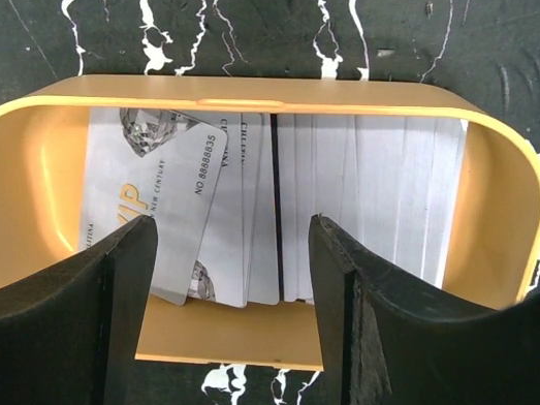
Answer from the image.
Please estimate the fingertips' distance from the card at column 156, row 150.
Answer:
About 4.0 centimeters.
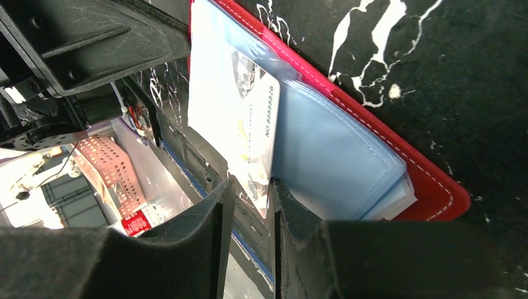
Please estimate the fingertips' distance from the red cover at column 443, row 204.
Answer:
About 9.1 centimeters.
